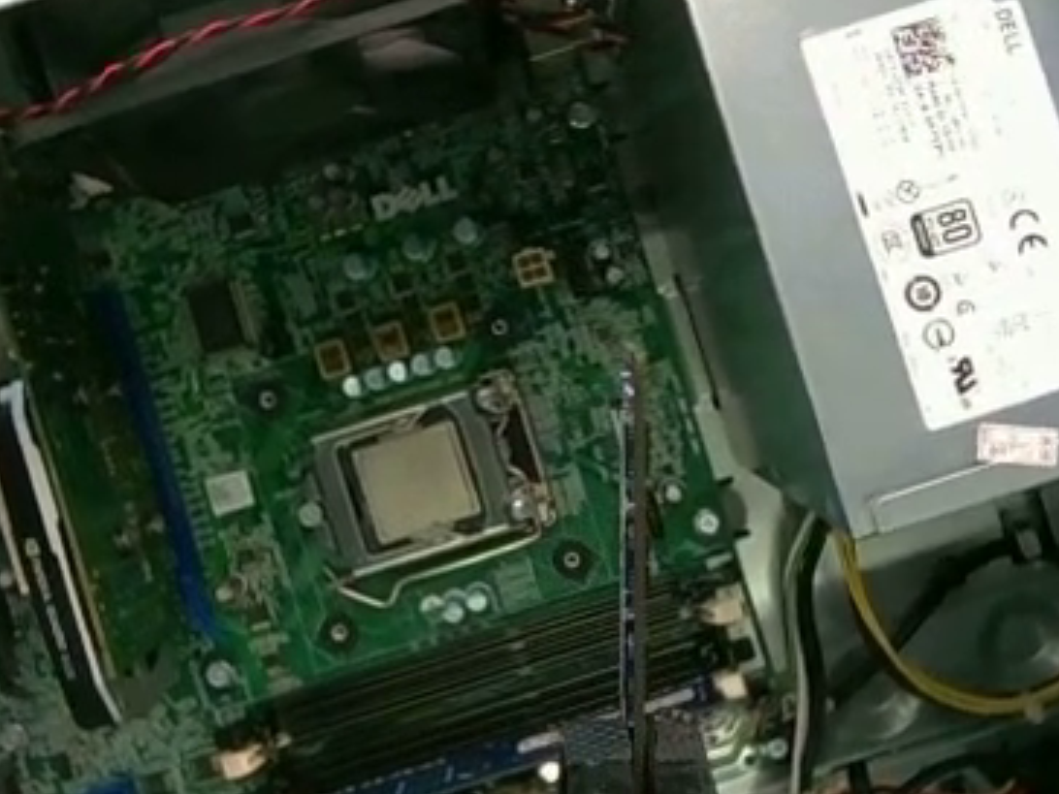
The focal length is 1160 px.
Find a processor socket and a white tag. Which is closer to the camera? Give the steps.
Processor socket: at (432, 481), depth ≈ 35.1 cm
White tag: at (949, 138), depth ≈ 21.8 cm
Comparison: 21.8 < 35.1
Answer: white tag
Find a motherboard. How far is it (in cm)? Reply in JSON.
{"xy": [263, 472], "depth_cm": 35.5}
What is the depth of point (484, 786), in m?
0.343
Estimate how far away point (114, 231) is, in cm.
35.7
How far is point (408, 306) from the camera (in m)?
0.356
